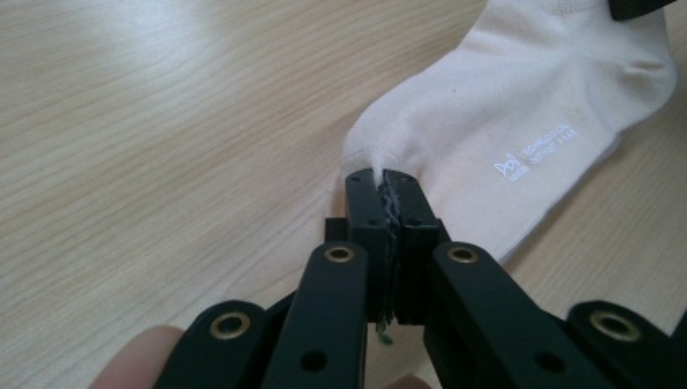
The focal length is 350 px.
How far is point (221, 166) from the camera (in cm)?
16.0
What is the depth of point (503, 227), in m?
0.14
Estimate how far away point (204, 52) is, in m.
0.19
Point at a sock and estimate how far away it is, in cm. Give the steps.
Location: (496, 125)
Endpoints: (457, 49), (579, 175)
Size in pixels = √((579 − 457)² + (175 − 49)²) = 175 px
Physical size ≈ 8.5 cm
Depth = focal length × physical size / size in pixels = 350 × 8.5 / 175 = 17.0 cm
